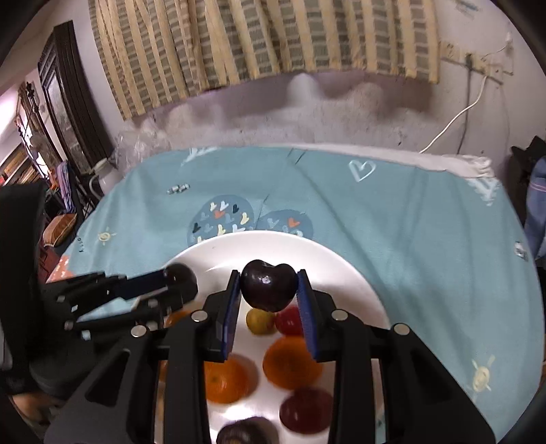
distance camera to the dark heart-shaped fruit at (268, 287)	0.108 metres
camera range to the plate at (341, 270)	0.174 metres
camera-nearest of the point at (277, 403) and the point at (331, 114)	the point at (277, 403)
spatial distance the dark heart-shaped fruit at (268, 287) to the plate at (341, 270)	0.093 metres
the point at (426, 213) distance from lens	0.214 metres
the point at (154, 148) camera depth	1.002 metres
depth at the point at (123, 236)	0.310 metres
